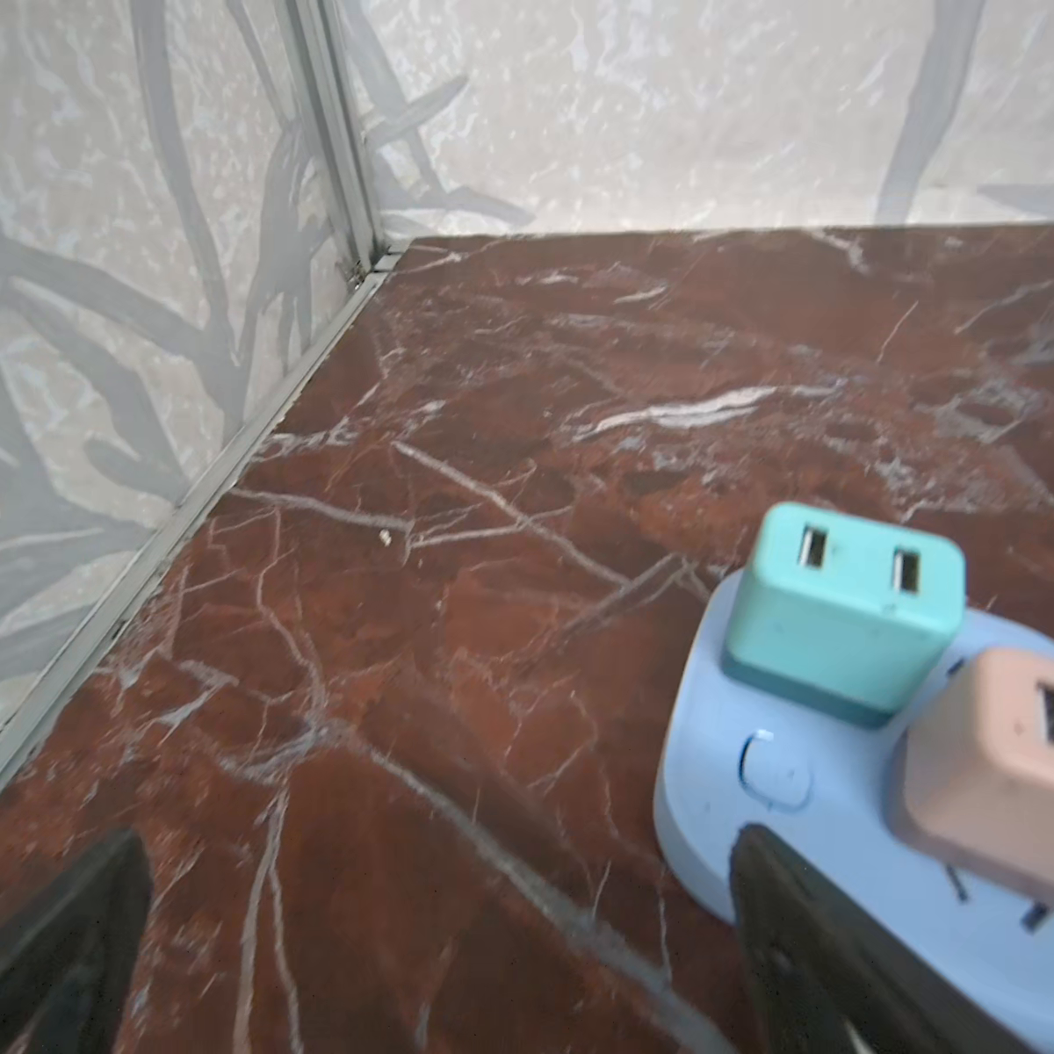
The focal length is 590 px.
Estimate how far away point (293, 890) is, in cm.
18.1
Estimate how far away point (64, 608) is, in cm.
32.1
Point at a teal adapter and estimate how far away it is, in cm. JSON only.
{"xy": [849, 605], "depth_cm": 12.8}
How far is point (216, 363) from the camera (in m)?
0.408
